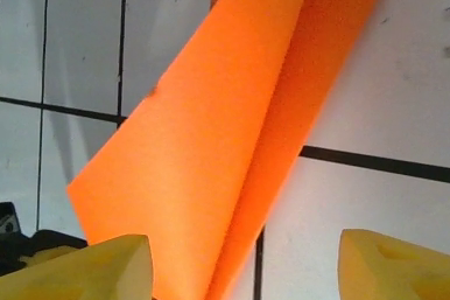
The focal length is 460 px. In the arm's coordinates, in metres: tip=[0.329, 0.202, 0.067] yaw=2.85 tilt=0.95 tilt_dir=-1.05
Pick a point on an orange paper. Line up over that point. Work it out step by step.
Orange paper: at (190, 175)
Going straight down, the gripper lands at: (380, 222)
Error right in the picture ≈ -0.038 m
Error up in the picture ≈ 0.015 m
Picture right, in the arm's axes = (cos(yaw), sin(yaw)) = (cos(2.85), sin(2.85)) = (-0.958, 0.287)
Picture up, in the arm's axes = (-sin(yaw), cos(yaw)) = (-0.287, -0.958)
Move = error right · picture right + error up · picture up = -0.038 · (-0.958, 0.287) + 0.015 · (-0.287, -0.958) = (0.032, -0.025) m
New position = tip + move = (0.329, 0.202) + (0.032, -0.025) = (0.361, 0.177) m
Distance to move = √(0.032² + (-0.025)²) = 0.041 m
Lined up before moving (within 0.02 m)? 0.041 ≥ 0.02, so no
